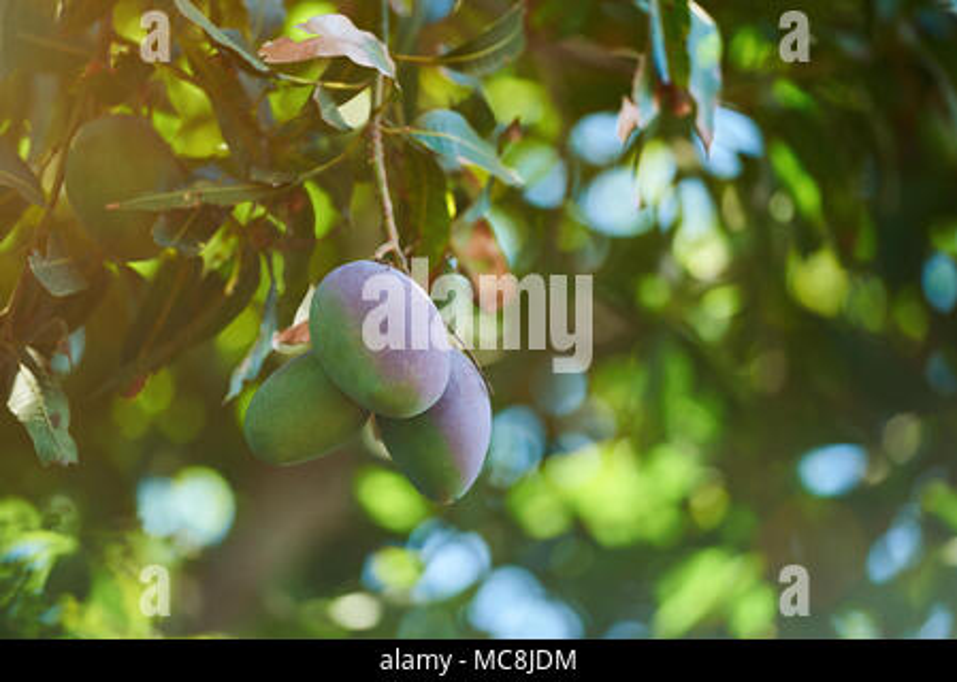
the mango @ (380, 339) z-depth:
1.086 meters
the green mango @ (444, 437) depth:
1.126 meters
line length the mango @ (380, 339) to the green mango @ (444, 437):
0.087 meters
closer to camera (point (148, 82) vs the dry brown leaf @ (331, 45)):
the dry brown leaf @ (331, 45)
the green leaf @ (197, 197) observed depth:
1.186 meters
point (467, 408) depth (from camera):
1.133 meters
the green leaf @ (197, 197) → the dry brown leaf @ (331, 45) length:
0.150 meters
